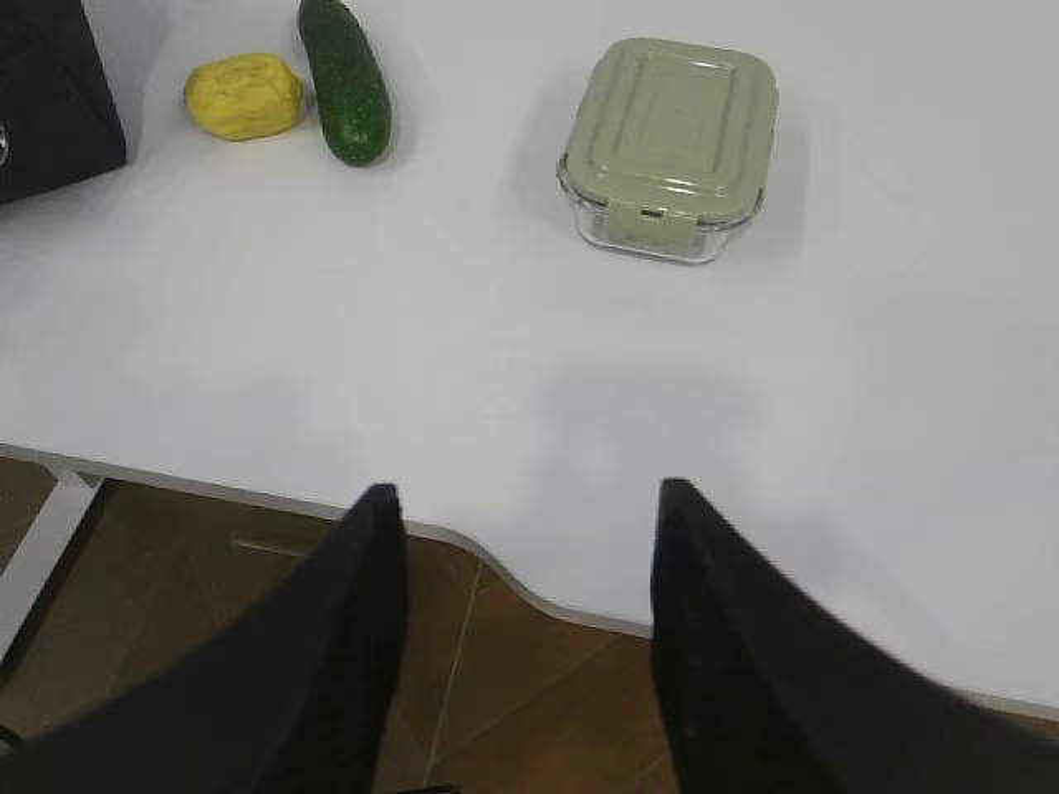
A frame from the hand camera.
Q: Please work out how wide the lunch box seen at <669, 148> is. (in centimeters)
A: Approx. 10.4 cm
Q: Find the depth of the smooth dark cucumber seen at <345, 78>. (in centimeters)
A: Approx. 48.9 cm
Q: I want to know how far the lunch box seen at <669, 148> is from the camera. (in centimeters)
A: Approx. 42.2 cm
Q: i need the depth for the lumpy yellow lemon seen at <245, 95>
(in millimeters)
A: Approx. 483 mm
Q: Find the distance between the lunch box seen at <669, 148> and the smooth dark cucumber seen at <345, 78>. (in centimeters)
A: Approx. 20.4 cm
